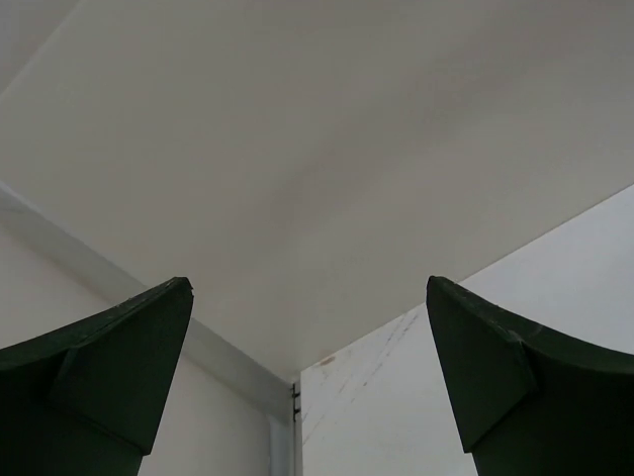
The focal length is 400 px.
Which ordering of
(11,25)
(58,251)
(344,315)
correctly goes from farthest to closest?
(344,315) > (58,251) > (11,25)

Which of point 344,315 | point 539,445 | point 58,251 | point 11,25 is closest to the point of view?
point 539,445

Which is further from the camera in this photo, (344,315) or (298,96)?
(344,315)

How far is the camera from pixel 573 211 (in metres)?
0.522

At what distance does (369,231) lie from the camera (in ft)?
1.706

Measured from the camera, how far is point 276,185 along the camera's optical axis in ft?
1.552

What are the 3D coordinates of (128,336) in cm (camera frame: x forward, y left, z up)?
(10.4, 5.0, -2.6)

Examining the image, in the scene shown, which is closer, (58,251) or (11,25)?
(11,25)

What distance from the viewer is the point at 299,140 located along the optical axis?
1.460ft

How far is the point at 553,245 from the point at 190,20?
1.662 feet

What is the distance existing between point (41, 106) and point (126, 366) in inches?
16.36

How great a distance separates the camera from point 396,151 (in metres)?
0.459

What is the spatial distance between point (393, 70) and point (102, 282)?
17.58 inches

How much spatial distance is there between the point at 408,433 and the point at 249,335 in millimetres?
270

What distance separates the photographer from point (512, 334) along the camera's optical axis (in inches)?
3.43

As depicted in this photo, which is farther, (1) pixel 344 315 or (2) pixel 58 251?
(1) pixel 344 315

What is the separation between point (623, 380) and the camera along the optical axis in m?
0.052

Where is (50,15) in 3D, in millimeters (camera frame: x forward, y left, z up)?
(365, 245, 205)

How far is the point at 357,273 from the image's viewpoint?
1.830ft

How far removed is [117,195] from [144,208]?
32 millimetres

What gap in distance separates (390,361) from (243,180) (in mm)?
326

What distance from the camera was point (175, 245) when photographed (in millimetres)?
510

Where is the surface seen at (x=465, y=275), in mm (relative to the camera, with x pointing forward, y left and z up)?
(574, -217, -55)
